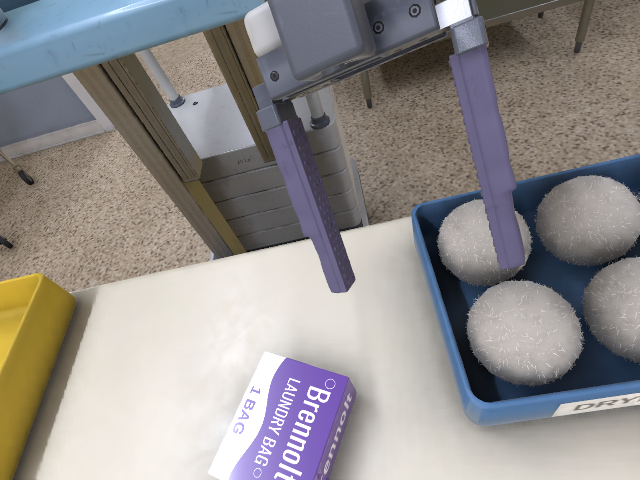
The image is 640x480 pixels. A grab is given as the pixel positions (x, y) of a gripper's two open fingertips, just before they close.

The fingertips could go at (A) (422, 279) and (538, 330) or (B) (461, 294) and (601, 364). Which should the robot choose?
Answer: B

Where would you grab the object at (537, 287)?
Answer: [[451, 311], [602, 366]]

